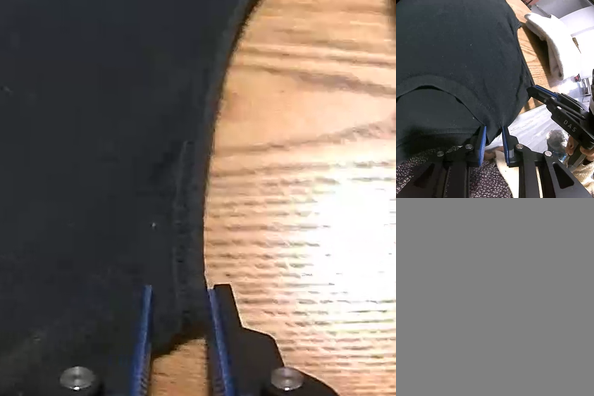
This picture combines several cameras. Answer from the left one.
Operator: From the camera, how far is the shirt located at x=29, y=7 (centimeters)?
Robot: 19
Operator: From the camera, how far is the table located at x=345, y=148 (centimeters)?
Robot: 14
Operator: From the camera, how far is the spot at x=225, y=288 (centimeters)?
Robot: 12
